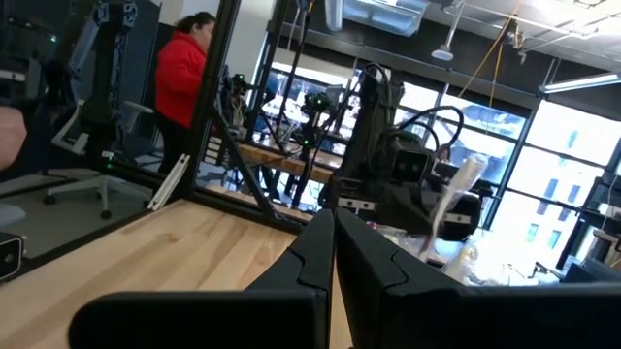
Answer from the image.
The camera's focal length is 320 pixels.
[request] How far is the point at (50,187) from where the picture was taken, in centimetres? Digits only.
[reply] 233.6
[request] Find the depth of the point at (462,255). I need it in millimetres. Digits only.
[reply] 319
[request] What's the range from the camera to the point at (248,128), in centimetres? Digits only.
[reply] 205.6
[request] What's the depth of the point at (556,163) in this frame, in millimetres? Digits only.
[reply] 4030
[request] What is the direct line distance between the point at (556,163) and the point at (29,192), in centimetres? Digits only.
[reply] 548.2
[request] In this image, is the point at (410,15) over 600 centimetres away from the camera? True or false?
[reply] false
